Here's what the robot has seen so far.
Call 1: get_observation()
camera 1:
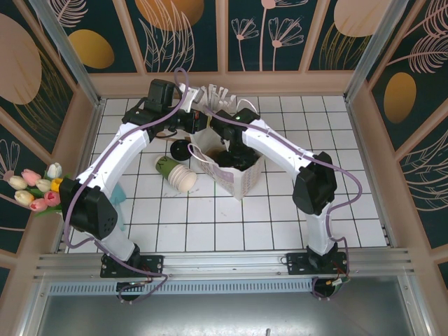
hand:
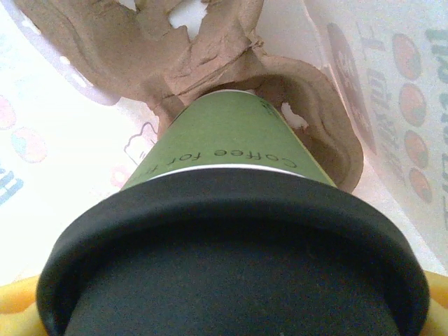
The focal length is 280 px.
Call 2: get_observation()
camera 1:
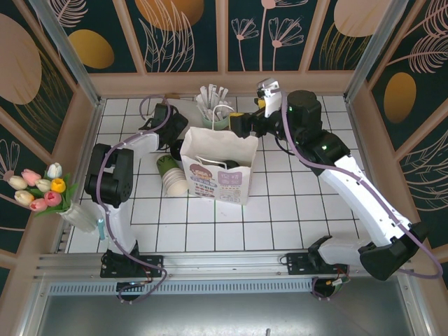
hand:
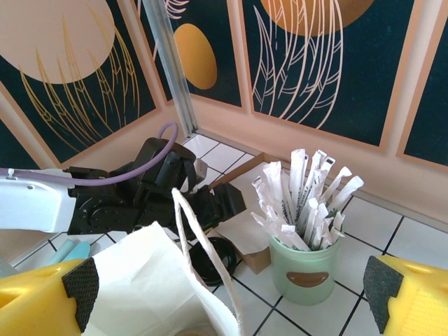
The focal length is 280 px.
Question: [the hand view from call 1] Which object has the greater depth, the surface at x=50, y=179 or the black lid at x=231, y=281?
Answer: The surface at x=50, y=179.

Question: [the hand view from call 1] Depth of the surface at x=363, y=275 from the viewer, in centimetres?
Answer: 6.4 cm.

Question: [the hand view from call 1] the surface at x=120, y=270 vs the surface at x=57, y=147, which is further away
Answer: The surface at x=57, y=147.

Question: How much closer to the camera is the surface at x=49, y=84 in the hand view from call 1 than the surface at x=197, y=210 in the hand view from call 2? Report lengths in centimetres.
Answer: 24.1 cm.

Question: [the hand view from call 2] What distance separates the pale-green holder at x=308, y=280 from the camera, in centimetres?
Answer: 39.0 cm.

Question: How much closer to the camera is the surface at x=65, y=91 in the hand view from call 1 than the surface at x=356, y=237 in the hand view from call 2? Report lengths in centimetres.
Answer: 32.9 cm.

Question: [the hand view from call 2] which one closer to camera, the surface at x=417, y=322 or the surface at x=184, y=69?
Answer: The surface at x=417, y=322.

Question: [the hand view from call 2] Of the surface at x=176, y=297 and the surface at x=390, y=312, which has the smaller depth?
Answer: The surface at x=390, y=312.

